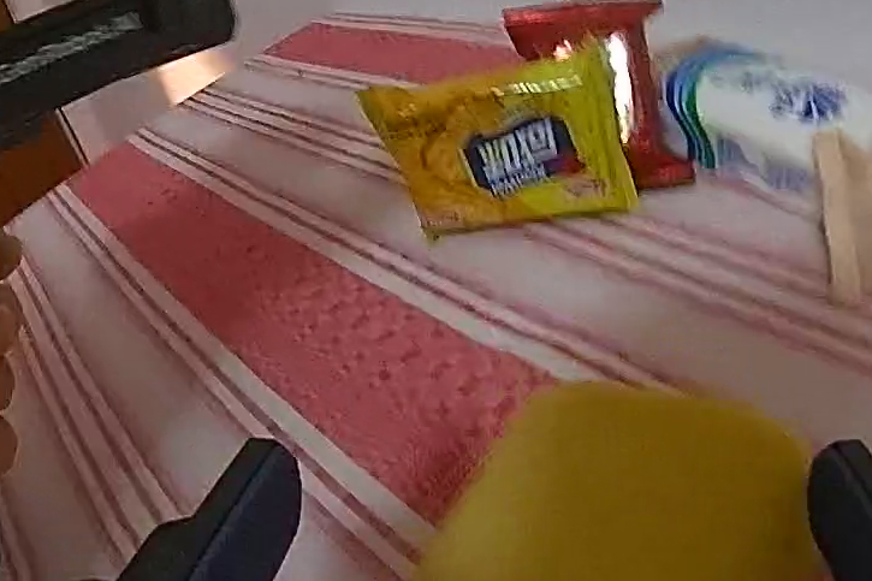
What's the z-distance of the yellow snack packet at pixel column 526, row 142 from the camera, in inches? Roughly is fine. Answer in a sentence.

The yellow snack packet at pixel column 526, row 142 has a depth from the camera of 11 inches.

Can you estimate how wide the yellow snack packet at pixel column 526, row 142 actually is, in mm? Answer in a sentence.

The yellow snack packet at pixel column 526, row 142 is roughly 85 millimetres across.

